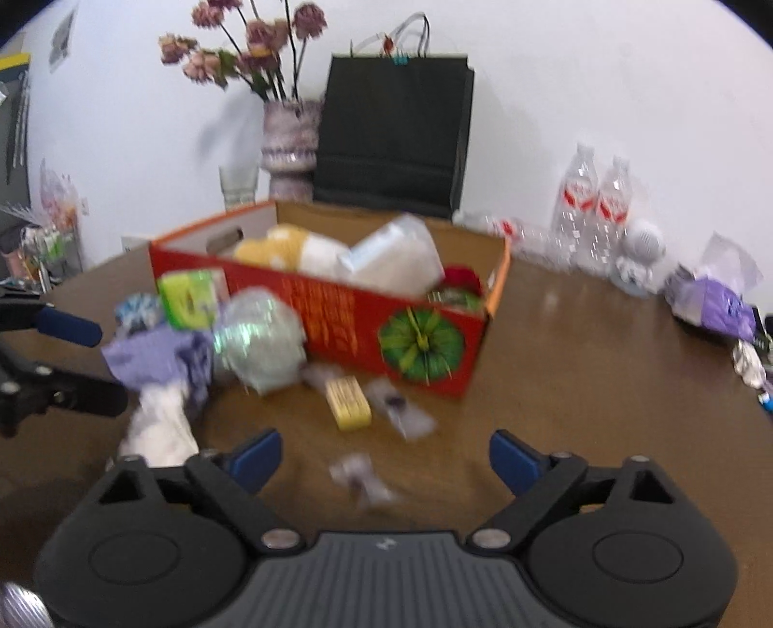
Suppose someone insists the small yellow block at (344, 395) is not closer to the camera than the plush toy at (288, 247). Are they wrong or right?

Wrong

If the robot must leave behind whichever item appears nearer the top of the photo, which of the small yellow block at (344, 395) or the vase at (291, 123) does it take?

The small yellow block

